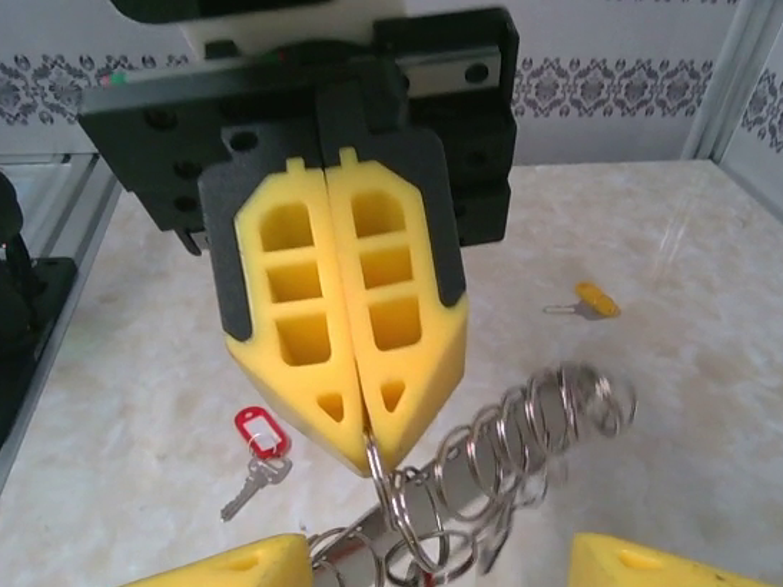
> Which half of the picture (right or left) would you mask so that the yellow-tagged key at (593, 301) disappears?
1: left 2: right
2
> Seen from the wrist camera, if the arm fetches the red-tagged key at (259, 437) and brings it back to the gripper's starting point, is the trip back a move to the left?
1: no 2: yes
1
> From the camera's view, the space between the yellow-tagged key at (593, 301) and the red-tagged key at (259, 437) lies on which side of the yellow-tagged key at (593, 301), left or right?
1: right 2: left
2
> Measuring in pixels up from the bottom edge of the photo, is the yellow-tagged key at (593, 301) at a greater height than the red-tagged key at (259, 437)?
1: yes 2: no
1
